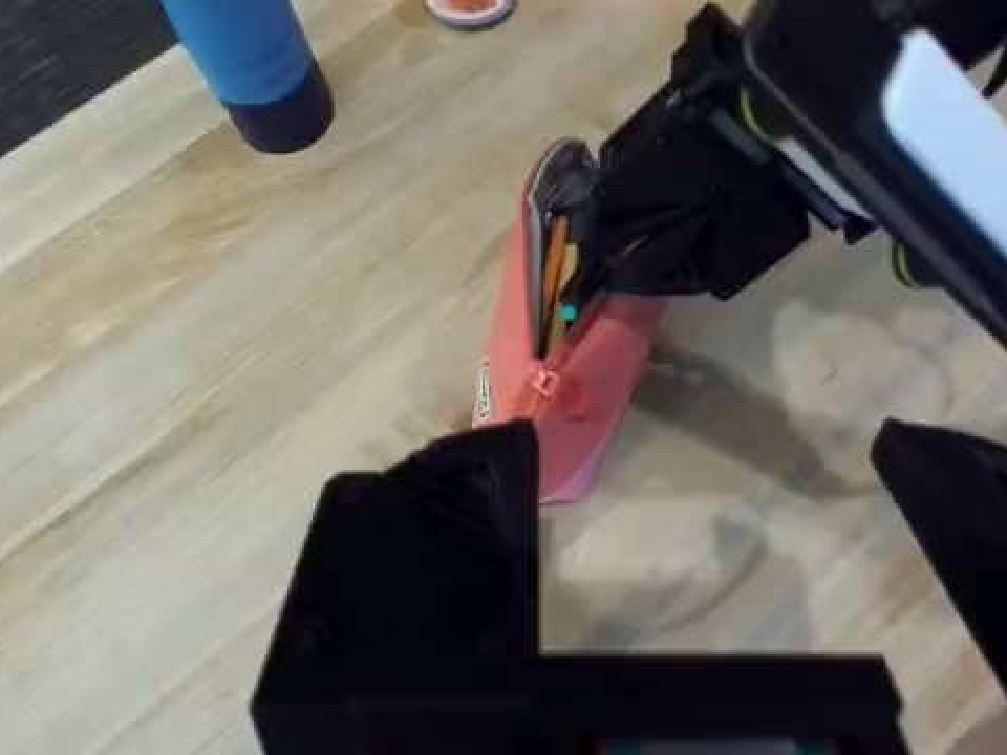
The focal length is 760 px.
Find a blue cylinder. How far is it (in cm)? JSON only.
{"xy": [242, 38], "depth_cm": 47.0}
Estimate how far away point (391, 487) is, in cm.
16.1
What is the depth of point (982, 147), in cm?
17.8
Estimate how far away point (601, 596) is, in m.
0.469
